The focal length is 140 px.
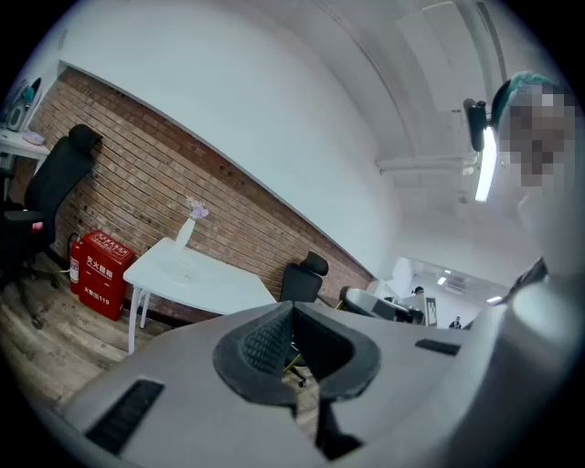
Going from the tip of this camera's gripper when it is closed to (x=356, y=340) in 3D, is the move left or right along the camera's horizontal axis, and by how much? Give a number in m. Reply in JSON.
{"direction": "right", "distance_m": 0.023}

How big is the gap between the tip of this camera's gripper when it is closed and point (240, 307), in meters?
0.633

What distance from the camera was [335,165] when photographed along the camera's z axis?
132.1cm

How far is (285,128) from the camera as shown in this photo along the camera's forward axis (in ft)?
3.144

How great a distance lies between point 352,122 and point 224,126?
152.0 centimetres

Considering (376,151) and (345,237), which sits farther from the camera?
(376,151)

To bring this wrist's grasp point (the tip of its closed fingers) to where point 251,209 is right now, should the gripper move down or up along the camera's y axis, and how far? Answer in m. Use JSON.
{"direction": "up", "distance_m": 0.251}

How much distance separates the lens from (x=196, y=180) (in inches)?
32.54

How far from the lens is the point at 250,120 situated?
0.805 meters

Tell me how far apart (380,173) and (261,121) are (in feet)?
6.410

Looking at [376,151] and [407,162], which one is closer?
[407,162]

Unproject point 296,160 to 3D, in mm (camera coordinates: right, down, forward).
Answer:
(34, -614, 1072)

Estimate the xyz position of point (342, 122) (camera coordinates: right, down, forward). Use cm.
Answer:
(57.1, -127.4, 128.3)

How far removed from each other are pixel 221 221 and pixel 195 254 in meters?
0.309

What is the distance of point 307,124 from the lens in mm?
1057

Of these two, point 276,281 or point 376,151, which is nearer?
point 276,281

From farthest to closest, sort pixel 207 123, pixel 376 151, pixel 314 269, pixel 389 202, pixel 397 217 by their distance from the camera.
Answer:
pixel 397 217
pixel 389 202
pixel 376 151
pixel 314 269
pixel 207 123

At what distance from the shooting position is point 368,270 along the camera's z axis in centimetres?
220.6

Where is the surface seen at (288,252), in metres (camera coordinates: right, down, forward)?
(-0.041, 0.189, 1.369)

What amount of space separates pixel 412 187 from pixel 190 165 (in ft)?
10.832

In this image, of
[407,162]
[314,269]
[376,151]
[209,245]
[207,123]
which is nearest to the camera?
[207,123]

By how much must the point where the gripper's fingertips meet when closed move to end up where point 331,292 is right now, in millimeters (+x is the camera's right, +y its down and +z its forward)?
(570, 814, 1816)

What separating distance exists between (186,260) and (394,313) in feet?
3.133

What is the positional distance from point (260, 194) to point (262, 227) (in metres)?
0.280

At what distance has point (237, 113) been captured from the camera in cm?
74.2

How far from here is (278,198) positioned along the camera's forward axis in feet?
3.643

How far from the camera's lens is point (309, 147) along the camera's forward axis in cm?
111.4
